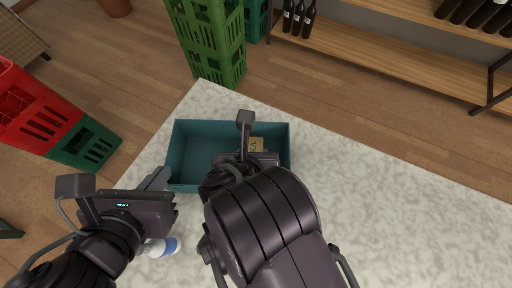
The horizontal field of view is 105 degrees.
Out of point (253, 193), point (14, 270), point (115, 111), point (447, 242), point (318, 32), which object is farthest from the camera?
point (318, 32)

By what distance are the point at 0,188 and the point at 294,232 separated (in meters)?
1.93

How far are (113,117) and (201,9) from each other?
953 millimetres

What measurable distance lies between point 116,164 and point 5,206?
2.086ft

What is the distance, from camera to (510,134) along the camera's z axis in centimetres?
136.0

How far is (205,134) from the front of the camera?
47.5 cm

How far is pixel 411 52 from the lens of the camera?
149.4 cm

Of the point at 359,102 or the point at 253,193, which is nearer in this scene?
the point at 253,193

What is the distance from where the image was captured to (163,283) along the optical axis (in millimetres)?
370

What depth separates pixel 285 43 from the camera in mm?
1716

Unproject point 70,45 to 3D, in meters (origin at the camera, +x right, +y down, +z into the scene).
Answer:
(-1.595, -0.847, 1.707)

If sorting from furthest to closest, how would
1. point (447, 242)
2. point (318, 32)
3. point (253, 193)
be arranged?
point (318, 32), point (447, 242), point (253, 193)

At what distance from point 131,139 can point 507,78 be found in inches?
104.06

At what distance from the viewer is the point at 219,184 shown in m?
0.20

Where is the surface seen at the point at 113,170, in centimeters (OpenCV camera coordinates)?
(-90.3, 16.8, 125.8)

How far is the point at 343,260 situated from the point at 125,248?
0.23 meters

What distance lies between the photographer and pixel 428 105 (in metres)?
1.46

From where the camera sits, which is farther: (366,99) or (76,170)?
(366,99)

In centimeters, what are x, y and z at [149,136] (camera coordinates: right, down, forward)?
(-72.7, -5.1, 135.5)

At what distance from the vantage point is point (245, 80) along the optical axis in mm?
1551

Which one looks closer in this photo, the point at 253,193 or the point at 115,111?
the point at 253,193

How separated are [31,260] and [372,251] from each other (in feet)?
1.61

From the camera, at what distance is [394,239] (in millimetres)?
400
